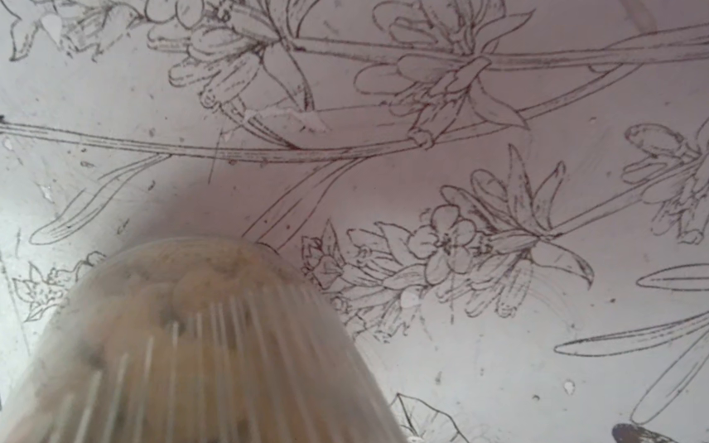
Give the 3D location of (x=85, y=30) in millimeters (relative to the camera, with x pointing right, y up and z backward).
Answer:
(-70, 47, -134)

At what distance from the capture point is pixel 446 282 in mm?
181

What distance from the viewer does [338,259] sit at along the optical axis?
6.70 inches

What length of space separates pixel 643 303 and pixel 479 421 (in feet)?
0.192

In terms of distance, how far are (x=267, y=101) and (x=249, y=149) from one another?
13mm

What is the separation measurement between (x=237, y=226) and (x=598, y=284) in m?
0.110

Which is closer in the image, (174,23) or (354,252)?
(174,23)

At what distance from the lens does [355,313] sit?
0.176 meters

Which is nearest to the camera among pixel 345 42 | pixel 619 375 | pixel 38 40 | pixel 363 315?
pixel 38 40

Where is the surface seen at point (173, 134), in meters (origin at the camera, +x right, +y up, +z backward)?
(-0.050, 0.023, -0.147)

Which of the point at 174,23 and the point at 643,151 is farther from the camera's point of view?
the point at 643,151

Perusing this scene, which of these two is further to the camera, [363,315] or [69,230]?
[363,315]

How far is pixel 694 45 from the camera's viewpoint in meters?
0.182

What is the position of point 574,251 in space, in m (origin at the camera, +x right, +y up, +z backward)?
(0.060, -0.008, -0.190)

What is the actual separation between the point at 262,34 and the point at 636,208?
0.388ft

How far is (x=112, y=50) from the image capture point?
0.137m

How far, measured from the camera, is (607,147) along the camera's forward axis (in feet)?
0.602

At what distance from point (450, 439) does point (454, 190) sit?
0.077 m

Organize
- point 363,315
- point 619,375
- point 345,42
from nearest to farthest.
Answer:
point 345,42, point 363,315, point 619,375

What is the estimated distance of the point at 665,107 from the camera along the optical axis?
0.185m

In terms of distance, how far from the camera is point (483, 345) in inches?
7.50

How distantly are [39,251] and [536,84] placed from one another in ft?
0.477

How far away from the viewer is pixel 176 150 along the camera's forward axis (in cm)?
14.8
